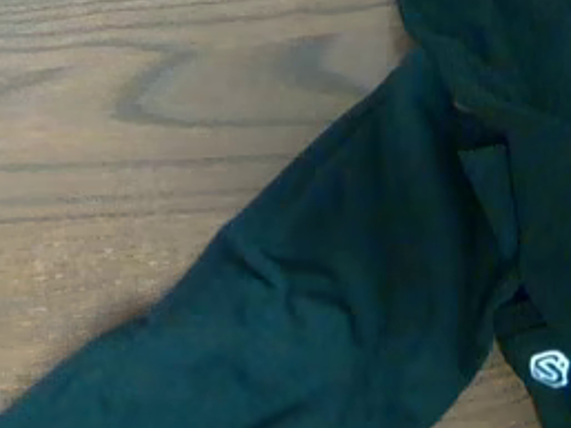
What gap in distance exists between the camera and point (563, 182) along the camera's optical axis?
1.159 feet

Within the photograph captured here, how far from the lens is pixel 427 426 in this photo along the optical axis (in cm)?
32.3

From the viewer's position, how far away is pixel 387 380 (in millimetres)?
330

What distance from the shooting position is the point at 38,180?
36.7cm

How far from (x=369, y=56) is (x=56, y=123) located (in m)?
0.170

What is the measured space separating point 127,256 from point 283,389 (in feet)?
0.329

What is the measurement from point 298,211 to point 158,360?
10.0 centimetres

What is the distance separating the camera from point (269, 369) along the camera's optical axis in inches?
12.99

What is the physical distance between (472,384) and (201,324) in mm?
124

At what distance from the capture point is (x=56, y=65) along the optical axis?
395 millimetres

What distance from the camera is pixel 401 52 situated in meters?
0.401

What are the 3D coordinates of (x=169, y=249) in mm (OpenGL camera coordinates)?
(-57, -18, -353)

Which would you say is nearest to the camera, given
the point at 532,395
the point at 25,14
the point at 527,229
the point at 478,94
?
the point at 532,395

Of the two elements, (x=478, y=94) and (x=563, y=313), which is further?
(x=478, y=94)

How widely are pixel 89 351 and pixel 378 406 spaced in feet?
0.443

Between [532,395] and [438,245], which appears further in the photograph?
[438,245]

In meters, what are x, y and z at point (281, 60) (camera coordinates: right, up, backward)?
(-0.004, 0.081, -0.399)

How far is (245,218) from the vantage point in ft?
1.181

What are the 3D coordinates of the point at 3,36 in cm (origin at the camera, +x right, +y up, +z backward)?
(-16.1, 10.2, -40.2)

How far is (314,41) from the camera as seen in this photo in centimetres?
40.4

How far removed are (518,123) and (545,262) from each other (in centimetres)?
7.0

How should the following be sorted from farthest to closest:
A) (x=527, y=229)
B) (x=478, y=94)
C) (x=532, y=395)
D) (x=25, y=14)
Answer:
(x=25, y=14) > (x=478, y=94) > (x=527, y=229) > (x=532, y=395)

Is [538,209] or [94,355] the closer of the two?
[94,355]
